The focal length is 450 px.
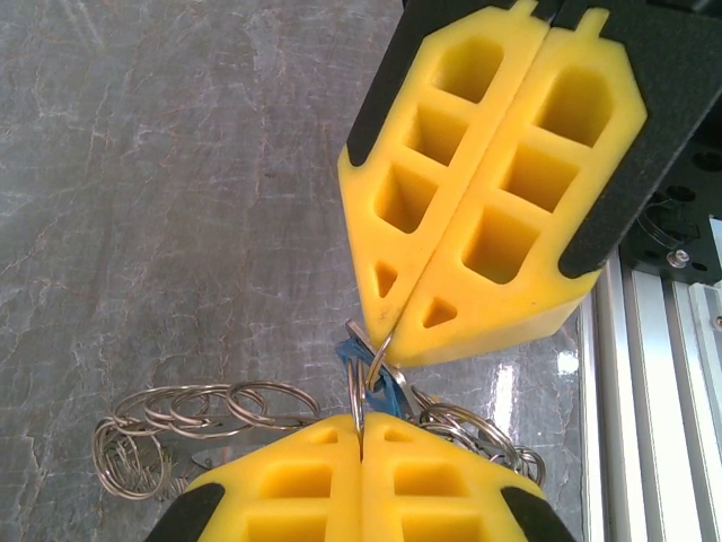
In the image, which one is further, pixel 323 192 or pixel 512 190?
pixel 323 192

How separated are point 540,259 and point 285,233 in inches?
9.51

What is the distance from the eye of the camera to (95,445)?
0.701 feet

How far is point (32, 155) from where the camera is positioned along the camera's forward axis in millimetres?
305

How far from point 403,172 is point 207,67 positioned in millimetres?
360

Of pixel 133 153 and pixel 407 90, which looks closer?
pixel 407 90

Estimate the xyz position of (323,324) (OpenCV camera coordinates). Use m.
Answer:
(-0.019, 0.032, 0.267)

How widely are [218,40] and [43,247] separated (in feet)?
0.789

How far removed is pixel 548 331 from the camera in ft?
0.275

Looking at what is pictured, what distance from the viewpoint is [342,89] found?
38.2 cm

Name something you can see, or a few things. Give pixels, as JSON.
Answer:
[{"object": "blue key", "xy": [392, 392]}]

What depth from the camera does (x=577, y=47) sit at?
68mm

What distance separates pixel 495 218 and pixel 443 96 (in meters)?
0.023

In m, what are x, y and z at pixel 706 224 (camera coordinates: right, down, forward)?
(0.270, -0.037, 0.337)

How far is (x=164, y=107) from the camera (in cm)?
34.5

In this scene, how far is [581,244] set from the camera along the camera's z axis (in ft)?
0.220

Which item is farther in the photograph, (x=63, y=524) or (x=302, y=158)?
(x=302, y=158)

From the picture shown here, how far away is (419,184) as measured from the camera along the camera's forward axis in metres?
0.080
